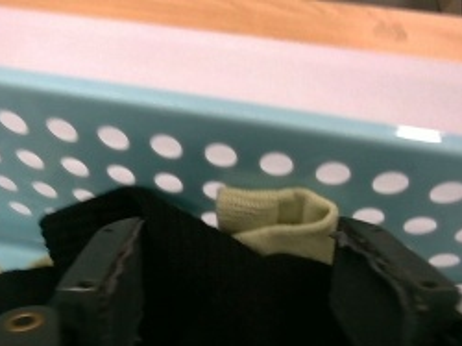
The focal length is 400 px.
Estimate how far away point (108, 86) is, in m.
0.102
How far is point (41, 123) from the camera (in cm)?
11.2
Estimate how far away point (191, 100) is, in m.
0.100
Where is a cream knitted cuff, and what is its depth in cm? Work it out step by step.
Location: (276, 222)
Opposite edges: (216, 211), (335, 228)
Span in pixels = √((335 − 216)² + (228 − 211)²) = 120 px
Actual span ≈ 2.9 cm
Distance = focal length × actual span / span in pixels = 400 × 2.9 / 120 = 9.7 cm
